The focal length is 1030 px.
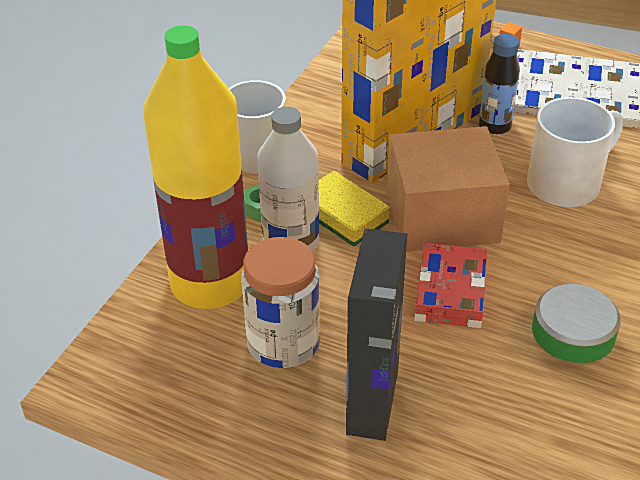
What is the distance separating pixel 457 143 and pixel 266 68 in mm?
1577

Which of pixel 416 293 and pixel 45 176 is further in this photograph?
pixel 45 176

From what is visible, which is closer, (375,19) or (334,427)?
(334,427)

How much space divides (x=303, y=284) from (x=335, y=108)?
447 millimetres

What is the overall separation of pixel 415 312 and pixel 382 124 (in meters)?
0.24

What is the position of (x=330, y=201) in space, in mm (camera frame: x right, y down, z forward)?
(12, -44, 1184)

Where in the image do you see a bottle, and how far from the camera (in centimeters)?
[289, 181], 107.6 centimeters

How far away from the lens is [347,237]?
1166 mm

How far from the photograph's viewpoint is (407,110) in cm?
122.0

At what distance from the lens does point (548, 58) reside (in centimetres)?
141.6

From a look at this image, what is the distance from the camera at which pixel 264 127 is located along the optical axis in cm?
120.5

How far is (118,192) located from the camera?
2323mm

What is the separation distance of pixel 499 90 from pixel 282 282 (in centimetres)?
45.8

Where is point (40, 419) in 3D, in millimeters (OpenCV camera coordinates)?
(-275, 177, 1019)

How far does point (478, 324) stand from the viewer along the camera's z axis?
1.07 metres

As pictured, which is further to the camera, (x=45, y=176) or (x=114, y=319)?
(x=45, y=176)

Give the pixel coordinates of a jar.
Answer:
[281, 302]

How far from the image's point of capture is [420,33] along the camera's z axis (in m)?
1.16

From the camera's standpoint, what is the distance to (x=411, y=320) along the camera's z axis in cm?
108.6
